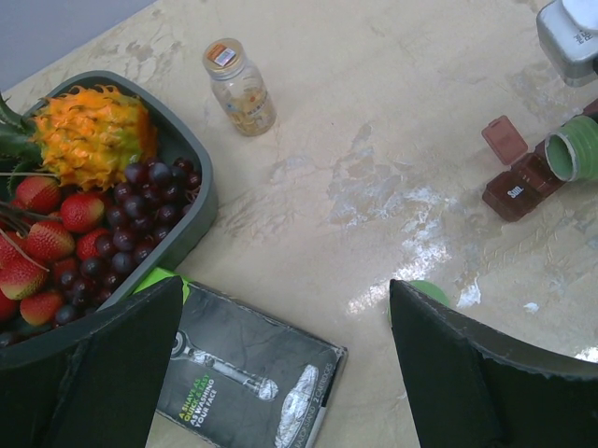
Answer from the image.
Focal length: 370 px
<question>What's the spacing between the jaw tips and the black booklet? [cm] Digits only.</question>
<answer>15.1</answer>
<question>Say how far the tool tip is from the orange-yellow spiky fruit. [cm] Digits only.</question>
<answer>27.8</answer>
